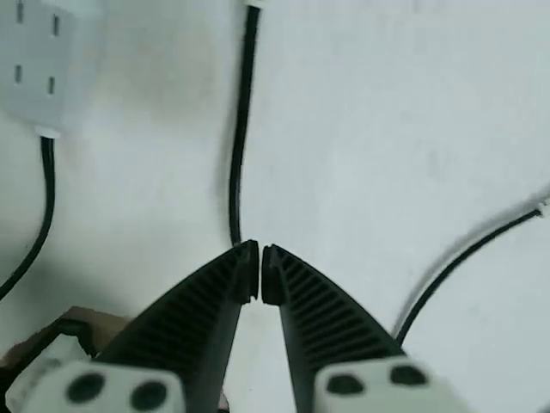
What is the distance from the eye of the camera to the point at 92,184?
0.606ft

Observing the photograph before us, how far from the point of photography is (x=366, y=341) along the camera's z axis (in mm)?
93

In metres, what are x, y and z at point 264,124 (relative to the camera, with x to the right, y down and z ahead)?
(-0.003, -0.034, 0.176)

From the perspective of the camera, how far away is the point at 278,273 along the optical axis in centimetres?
12.2

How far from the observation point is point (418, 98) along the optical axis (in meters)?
0.17

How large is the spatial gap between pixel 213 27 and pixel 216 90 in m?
0.03

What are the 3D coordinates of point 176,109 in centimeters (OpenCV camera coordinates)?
(-4.1, -4.0, 17.2)

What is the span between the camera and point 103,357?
84 millimetres

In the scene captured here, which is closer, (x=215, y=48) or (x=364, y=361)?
(x=364, y=361)

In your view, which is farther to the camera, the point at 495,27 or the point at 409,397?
the point at 495,27

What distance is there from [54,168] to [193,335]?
0.13 metres

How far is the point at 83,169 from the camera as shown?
182 mm

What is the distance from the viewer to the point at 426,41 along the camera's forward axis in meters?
0.16

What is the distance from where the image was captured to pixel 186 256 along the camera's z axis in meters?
0.20

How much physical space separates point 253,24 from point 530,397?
0.964ft

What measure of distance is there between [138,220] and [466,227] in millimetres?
165

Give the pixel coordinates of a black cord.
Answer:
(239,155)

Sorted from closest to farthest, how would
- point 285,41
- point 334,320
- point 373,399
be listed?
point 373,399
point 334,320
point 285,41
